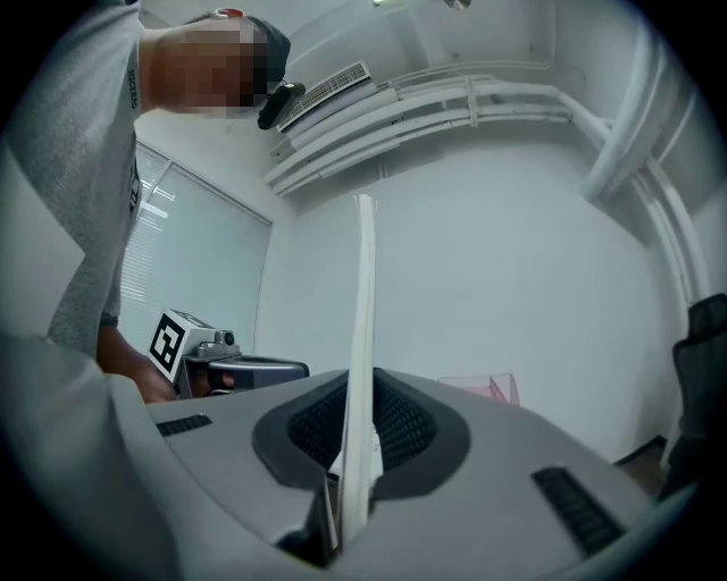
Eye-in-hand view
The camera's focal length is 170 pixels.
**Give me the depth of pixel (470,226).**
About 88.7 cm

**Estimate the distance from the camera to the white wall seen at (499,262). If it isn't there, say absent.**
About 78.5 cm

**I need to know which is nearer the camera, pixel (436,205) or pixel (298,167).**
Pixel (436,205)

